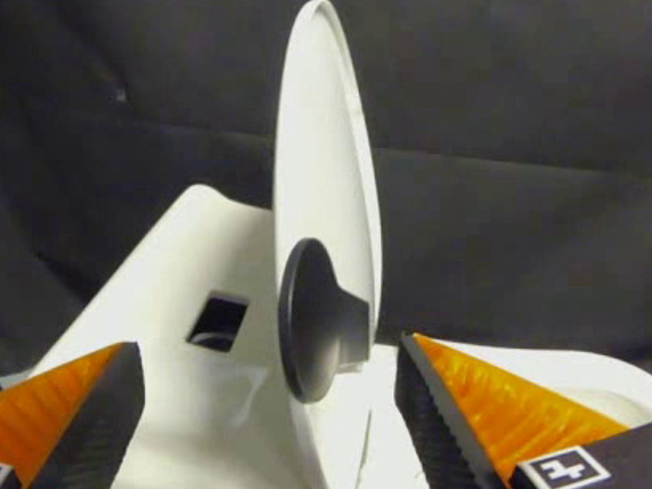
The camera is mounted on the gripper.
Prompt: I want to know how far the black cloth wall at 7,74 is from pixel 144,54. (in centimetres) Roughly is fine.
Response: 24 centimetres

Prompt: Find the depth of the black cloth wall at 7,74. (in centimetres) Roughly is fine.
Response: 63 centimetres

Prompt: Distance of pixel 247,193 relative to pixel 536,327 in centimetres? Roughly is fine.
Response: 63 centimetres

